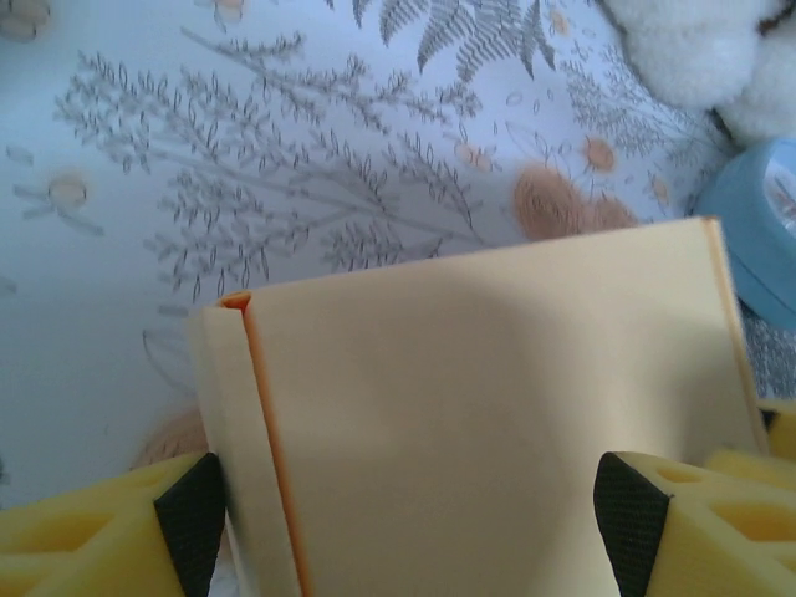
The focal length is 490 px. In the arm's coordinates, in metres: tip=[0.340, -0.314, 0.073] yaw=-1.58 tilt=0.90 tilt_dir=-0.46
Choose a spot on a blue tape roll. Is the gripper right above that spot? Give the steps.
Blue tape roll: pixel (765, 224)
Going straight down, the gripper lands at: (411, 476)
Offset right in the image: about 0.201 m
Offset up in the image: about 0.109 m
Image right, in the arm's axes = (cos(yaw), sin(yaw)) = (cos(-1.58), sin(-1.58)) = (-0.009, -1.000)
Image up, in the arm's axes = (-sin(yaw), cos(yaw)) = (1.000, -0.009)
Move = offset right * image right + offset up * image up = 0.201 * (-0.009, -1.000) + 0.109 * (1.000, -0.009) = (0.107, -0.202) m
Goal = tip + move = (0.340, -0.314) + (0.107, -0.202) = (0.447, -0.516) m
Distance to move = sqrt(0.107^2 + (-0.202)^2) = 0.229 m
Lined up (within 0.02 m)? 0.229 >= 0.02, so no
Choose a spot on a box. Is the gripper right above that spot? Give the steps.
Box: pixel (485, 412)
Going straight down, the gripper lands at: (411, 476)
Offset right in the image: about 0.016 m
Offset up in the image: about 0.012 m
Image right, in the arm's axes = (cos(yaw), sin(yaw)) = (cos(-1.58), sin(-1.58)) = (-0.009, -1.000)
Image up, in the arm's axes = (-sin(yaw), cos(yaw)) = (1.000, -0.009)
Move = offset right * image right + offset up * image up = 0.016 * (-0.009, -1.000) + 0.012 * (1.000, -0.009) = (0.012, -0.016) m
Goal = tip + move = (0.340, -0.314) + (0.012, -0.016) = (0.352, -0.330) m
Distance to move = sqrt(0.012^2 + (-0.016)^2) = 0.02000 m
Lined up (within 0.02 m)? 0.02000 >= 0.02, so no
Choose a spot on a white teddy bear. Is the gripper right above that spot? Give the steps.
White teddy bear: pixel (709, 51)
Going straight down, the gripper lands at: (411, 476)
Offset right in the image: about 0.189 m
Offset up in the image: about 0.207 m
Image right, in the arm's axes = (cos(yaw), sin(yaw)) = (cos(-1.58), sin(-1.58)) = (-0.009, -1.000)
Image up, in the arm's axes = (-sin(yaw), cos(yaw)) = (1.000, -0.009)
Move = offset right * image right + offset up * image up = 0.189 * (-0.009, -1.000) + 0.207 * (1.000, -0.009) = (0.205, -0.191) m
Goal = tip + move = (0.340, -0.314) + (0.205, -0.191) = (0.545, -0.505) m
Distance to move = sqrt(0.205^2 + (-0.191)^2) = 0.280 m
Lined up (within 0.02 m)? 0.280 >= 0.02, so no
